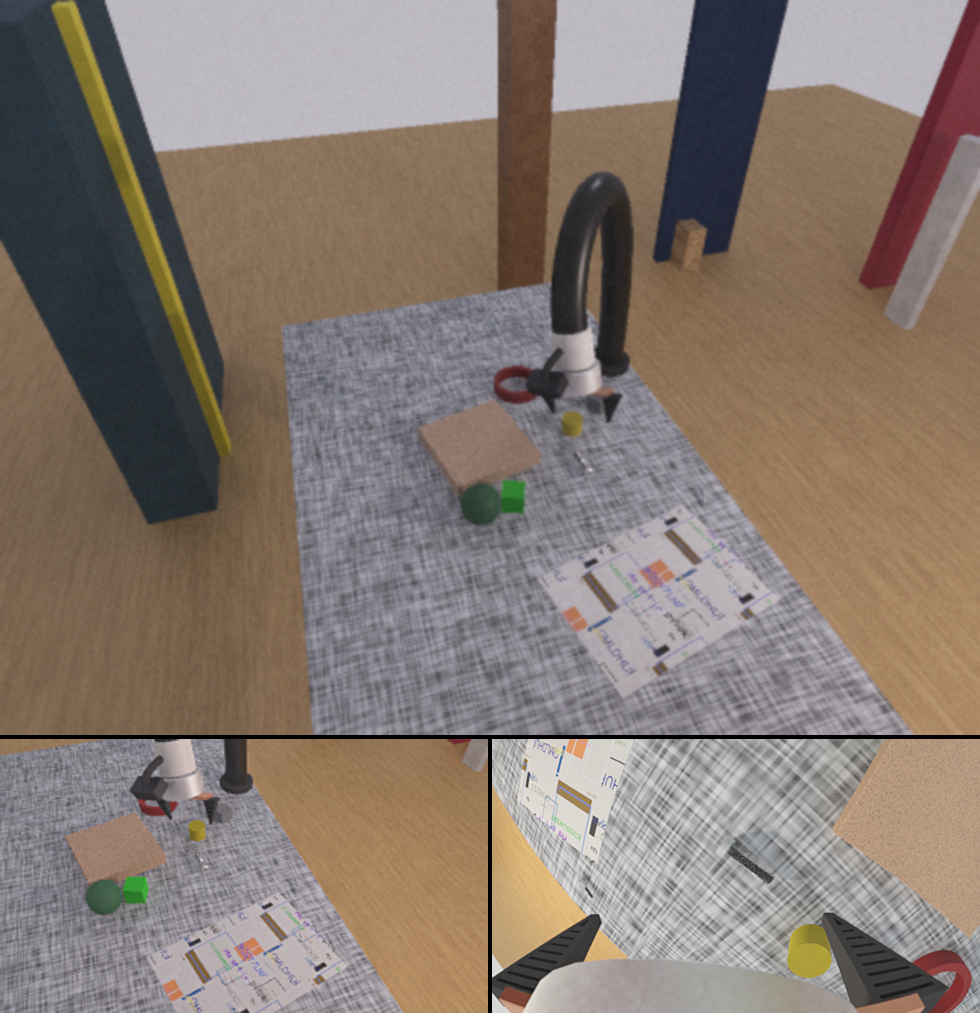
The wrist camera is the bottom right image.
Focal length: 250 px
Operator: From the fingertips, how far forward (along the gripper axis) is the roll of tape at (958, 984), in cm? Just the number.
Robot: 2.0
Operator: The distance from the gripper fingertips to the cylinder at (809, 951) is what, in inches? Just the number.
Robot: 5.2
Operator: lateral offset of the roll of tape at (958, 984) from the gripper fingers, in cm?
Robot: right: 26.7
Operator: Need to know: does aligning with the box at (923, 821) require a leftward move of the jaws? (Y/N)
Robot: N
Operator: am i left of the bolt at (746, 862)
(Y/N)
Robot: Y
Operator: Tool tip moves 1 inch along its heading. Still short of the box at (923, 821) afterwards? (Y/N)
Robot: Y
